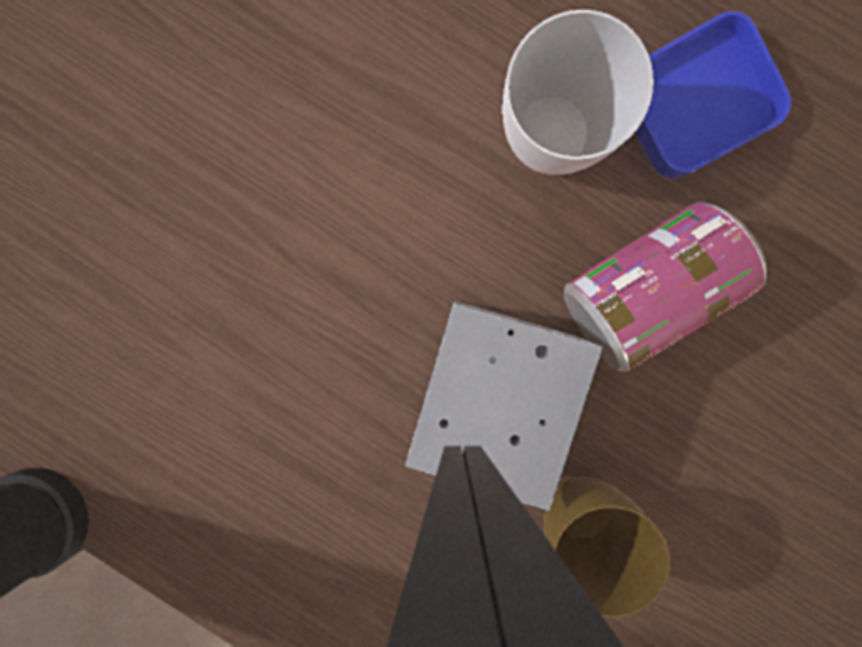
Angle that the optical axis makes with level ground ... 85 deg
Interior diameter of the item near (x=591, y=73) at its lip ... 3.2 inches
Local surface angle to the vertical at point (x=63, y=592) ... 0 deg
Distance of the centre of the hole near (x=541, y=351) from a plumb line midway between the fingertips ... 2.1 inches
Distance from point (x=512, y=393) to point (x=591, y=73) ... 8.9 inches
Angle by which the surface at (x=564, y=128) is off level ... 0 deg
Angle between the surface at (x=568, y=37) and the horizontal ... 87 deg
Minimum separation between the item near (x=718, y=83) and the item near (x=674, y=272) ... 1.1 inches
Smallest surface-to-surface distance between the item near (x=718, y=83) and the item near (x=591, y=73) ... 0.9 inches
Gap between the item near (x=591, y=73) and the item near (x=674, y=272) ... 2.4 inches
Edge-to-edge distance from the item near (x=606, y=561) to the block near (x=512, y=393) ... 0.5 inches
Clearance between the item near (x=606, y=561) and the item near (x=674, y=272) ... 3.3 inches
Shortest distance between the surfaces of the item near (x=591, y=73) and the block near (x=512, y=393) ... 4.0 inches
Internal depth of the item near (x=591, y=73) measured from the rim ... 3.4 inches
